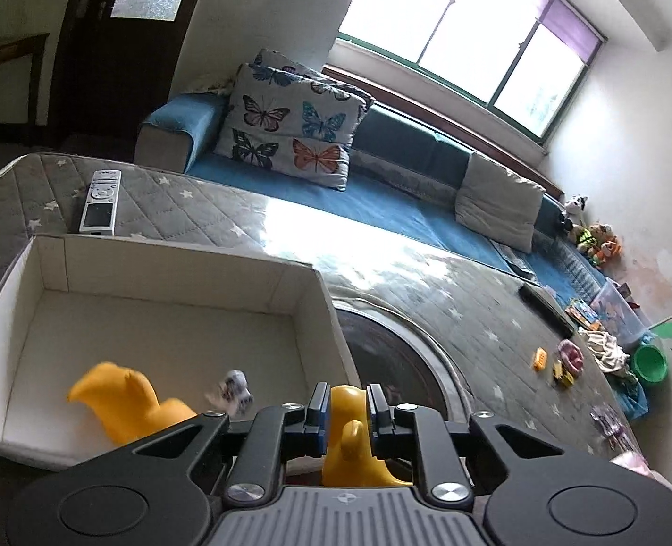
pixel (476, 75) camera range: 2.35 m
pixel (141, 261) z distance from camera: 0.28 m
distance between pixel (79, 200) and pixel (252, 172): 1.03 m
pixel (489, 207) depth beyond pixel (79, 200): 1.56 m
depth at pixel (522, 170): 2.34 m
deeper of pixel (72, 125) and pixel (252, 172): pixel (72, 125)
